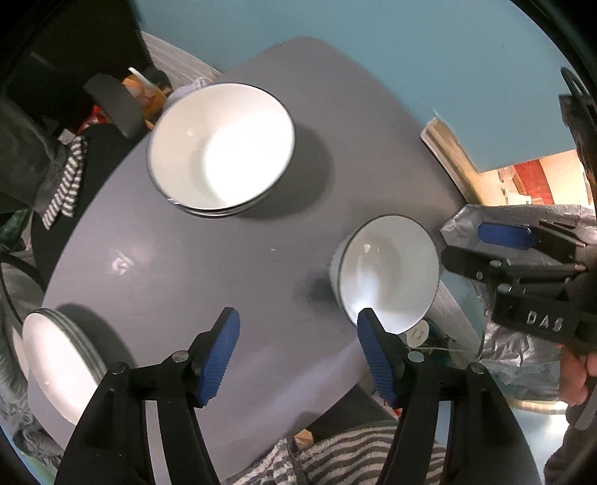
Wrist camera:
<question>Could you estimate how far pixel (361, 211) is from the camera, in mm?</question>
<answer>234mm</answer>
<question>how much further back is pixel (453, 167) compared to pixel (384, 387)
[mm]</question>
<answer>168mm</answer>
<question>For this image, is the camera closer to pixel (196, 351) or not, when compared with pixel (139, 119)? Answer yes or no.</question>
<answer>yes</answer>
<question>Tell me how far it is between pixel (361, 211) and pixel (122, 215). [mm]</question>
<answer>258mm</answer>
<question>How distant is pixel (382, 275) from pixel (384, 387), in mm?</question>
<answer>184mm</answer>
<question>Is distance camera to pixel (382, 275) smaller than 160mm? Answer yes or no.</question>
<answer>no</answer>
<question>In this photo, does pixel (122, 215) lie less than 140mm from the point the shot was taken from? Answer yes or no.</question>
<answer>no</answer>
